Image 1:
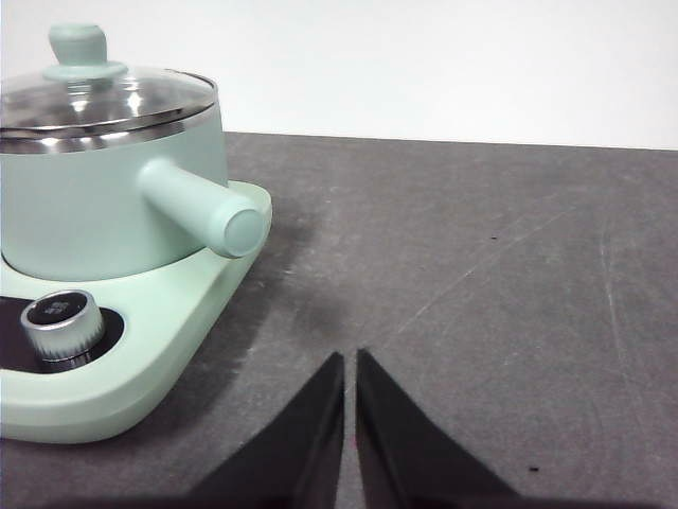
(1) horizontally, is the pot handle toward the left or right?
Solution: Left
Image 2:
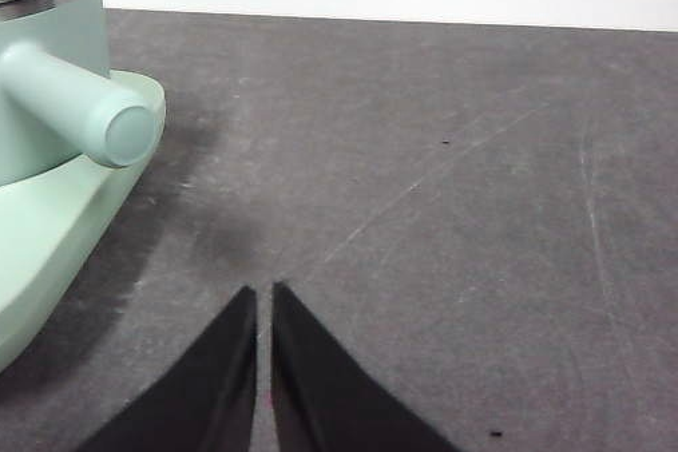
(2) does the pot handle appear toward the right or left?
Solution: Left
